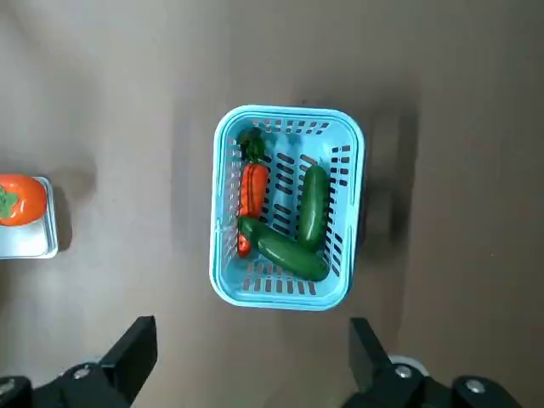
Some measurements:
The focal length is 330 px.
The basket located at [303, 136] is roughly 197 mm across.
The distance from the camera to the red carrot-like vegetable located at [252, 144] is 553 mm.
